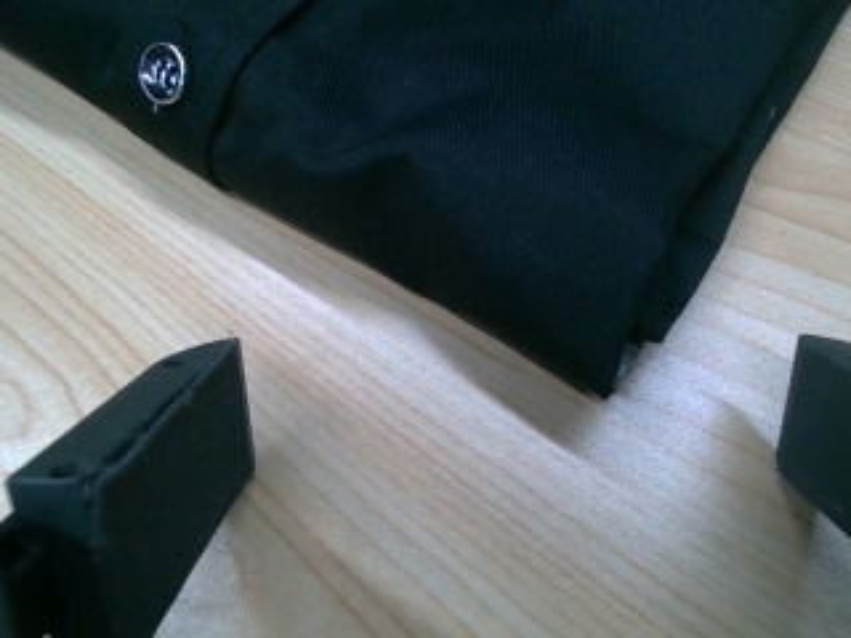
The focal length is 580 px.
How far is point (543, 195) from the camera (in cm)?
9.7
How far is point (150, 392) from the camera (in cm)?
6.8
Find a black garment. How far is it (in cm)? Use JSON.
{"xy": [506, 142], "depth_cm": 10.2}
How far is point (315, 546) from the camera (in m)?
0.093
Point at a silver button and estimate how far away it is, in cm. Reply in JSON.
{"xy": [160, 73], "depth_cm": 10.8}
